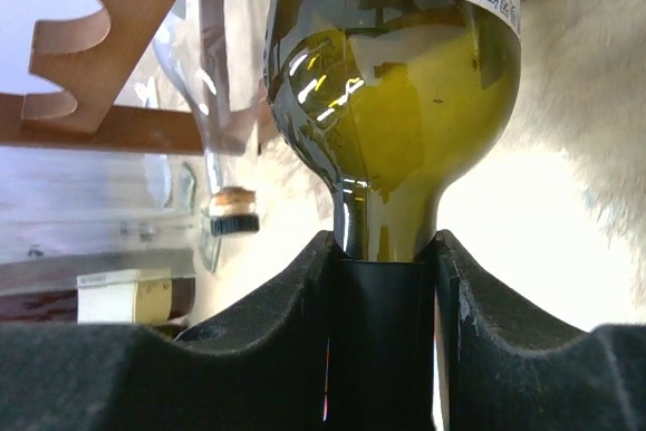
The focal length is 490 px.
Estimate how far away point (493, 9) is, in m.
0.118
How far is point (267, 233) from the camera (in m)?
0.371
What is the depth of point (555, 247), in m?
0.181
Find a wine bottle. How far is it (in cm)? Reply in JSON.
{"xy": [394, 66], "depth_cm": 11.1}
